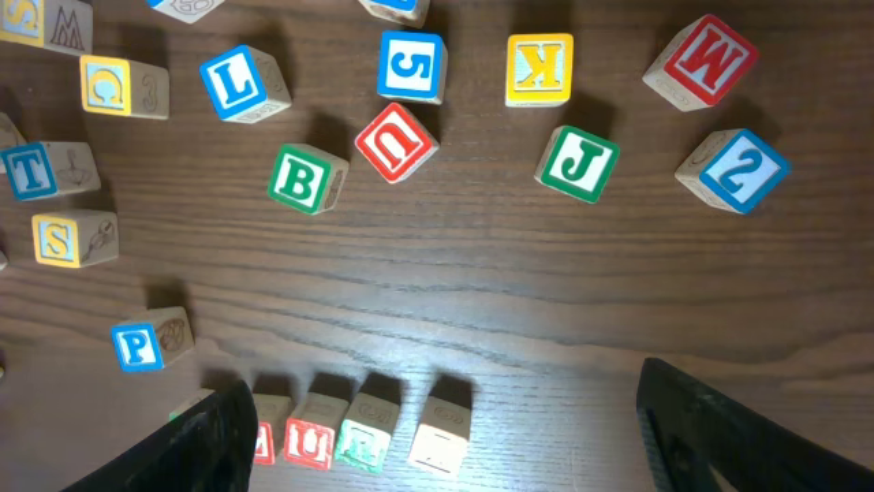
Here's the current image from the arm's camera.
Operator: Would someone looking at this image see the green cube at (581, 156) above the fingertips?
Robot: yes
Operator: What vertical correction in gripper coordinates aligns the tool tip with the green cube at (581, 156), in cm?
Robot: 2.1 up
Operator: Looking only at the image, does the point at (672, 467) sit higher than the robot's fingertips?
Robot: no
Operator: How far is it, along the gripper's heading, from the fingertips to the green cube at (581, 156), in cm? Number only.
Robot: 14.0
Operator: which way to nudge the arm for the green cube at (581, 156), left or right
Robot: right
